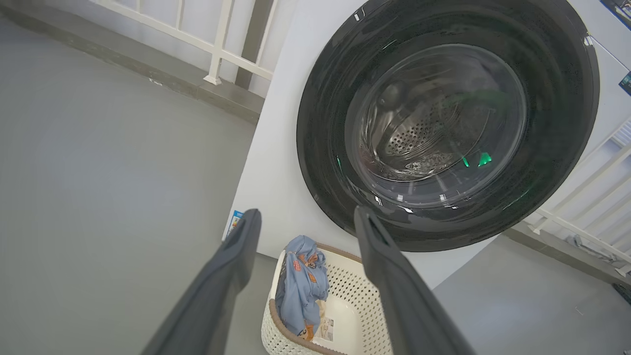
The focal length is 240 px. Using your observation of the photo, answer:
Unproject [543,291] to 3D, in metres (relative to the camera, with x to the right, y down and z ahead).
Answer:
(1.041, 0.547, 1.049)

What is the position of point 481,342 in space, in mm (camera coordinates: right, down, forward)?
(485, 500, 676)

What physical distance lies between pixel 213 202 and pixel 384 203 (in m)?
0.463

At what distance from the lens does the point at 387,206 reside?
0.477m

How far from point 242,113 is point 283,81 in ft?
2.238

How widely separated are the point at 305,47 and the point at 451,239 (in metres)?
0.446

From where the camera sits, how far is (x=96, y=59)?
3.278 feet

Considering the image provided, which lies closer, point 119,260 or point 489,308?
point 119,260

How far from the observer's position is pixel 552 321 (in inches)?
35.56

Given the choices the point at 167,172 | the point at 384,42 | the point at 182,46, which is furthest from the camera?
the point at 182,46

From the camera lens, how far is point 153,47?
3.554 feet

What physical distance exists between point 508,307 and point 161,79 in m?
1.644

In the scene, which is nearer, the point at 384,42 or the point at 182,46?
the point at 384,42

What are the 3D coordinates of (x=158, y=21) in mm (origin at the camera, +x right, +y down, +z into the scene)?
(-617, -596, 934)

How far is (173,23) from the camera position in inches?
37.90

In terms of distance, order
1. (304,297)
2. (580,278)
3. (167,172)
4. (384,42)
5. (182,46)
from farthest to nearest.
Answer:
(580,278), (182,46), (167,172), (304,297), (384,42)

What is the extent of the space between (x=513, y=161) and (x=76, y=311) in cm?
78.3

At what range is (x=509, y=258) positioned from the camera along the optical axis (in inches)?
46.33

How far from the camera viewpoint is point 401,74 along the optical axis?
0.389m

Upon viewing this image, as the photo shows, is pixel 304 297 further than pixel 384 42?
Yes

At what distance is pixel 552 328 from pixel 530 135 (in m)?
0.981

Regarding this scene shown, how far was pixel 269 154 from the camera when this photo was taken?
441 mm

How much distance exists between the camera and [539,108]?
0.369 metres
